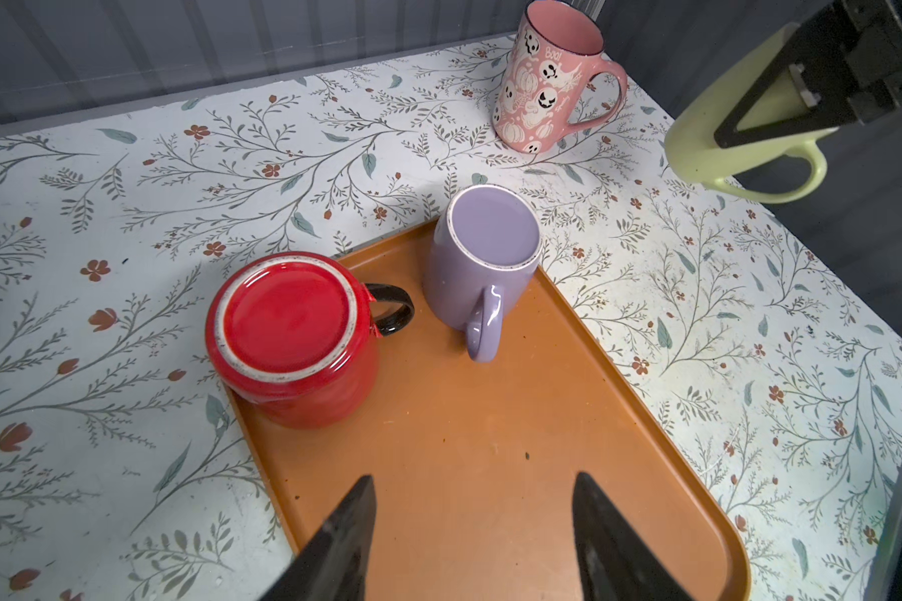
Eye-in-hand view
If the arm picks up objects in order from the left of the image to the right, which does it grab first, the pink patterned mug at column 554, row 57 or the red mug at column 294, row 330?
The red mug
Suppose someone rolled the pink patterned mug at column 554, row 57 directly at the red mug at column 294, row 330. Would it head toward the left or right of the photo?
Left
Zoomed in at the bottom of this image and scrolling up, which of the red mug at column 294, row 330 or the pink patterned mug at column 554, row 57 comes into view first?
The red mug
